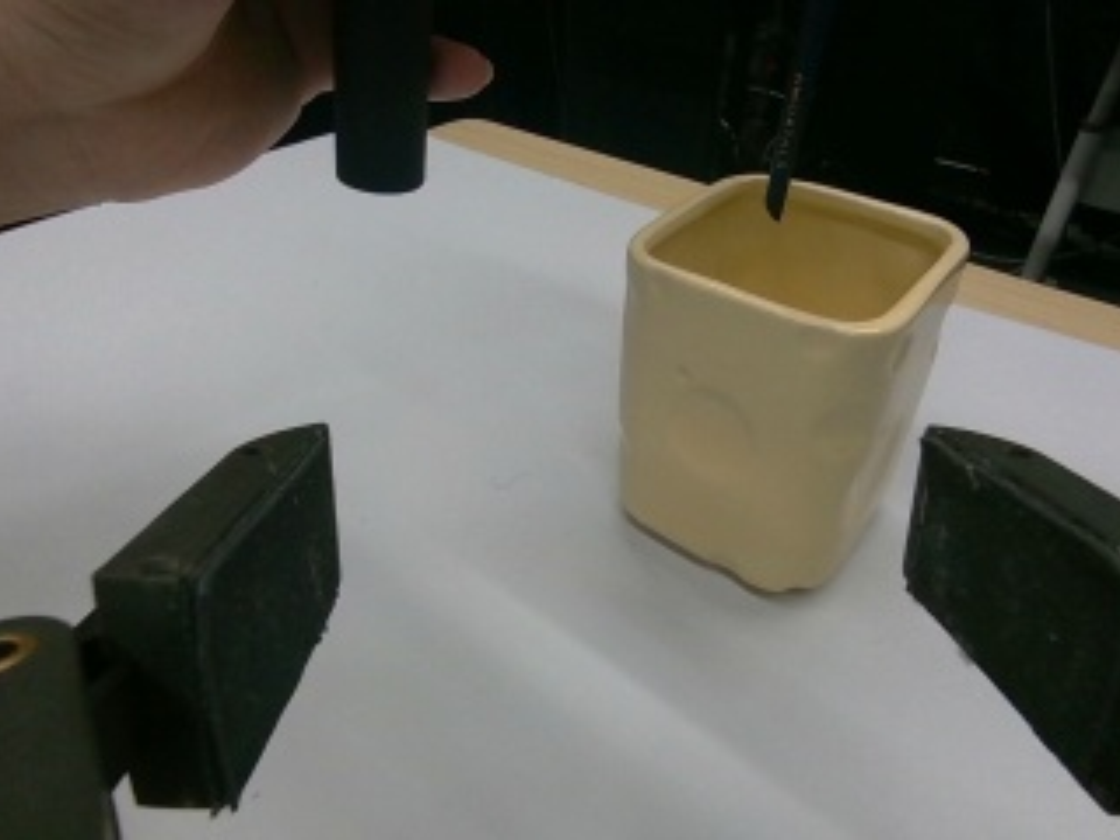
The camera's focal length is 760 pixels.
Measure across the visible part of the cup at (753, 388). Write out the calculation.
True size ≈ 13.0 cm
Edge pixels: (700, 559), (818, 185)
Size in the image = √((818 − 700)² + (559 − 185)²) = 392 px
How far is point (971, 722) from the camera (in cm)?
21.9
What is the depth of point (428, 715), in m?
0.226
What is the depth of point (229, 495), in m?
0.078
